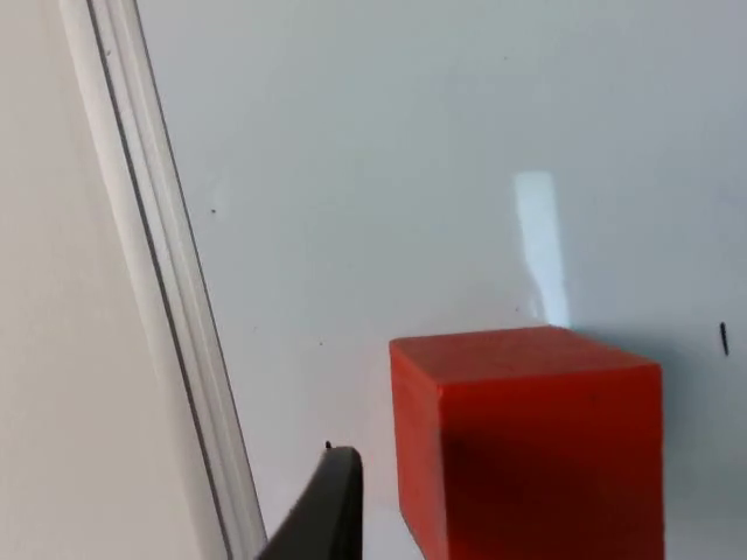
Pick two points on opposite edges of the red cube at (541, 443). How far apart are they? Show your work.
Physical size: about 6.8 cm
Edges: (396, 446), (662, 442)
Size in pixels = sqrt((662 - 396)^2 + (446 - 442)^2) = 266 px
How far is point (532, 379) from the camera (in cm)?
15.3
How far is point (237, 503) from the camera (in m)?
0.194
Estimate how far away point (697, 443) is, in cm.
22.4
